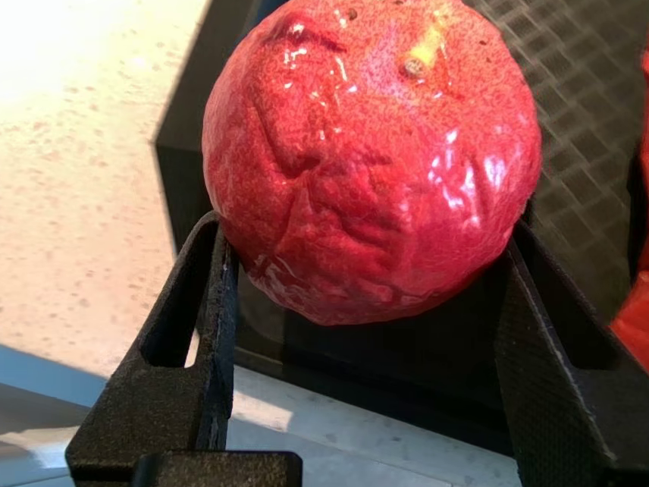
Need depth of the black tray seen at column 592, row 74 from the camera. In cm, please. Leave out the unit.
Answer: 18.0
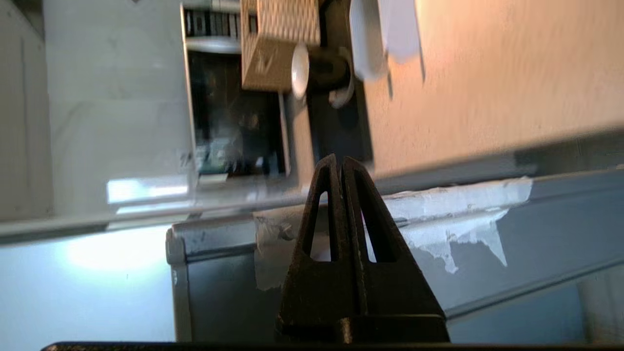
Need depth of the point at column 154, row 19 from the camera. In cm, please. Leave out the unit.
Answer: 131.7
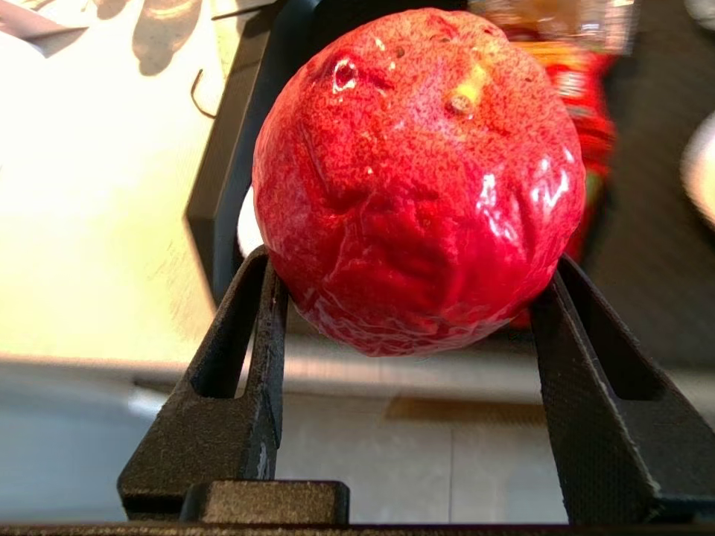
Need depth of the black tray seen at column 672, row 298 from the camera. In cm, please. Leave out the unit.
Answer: 24.4
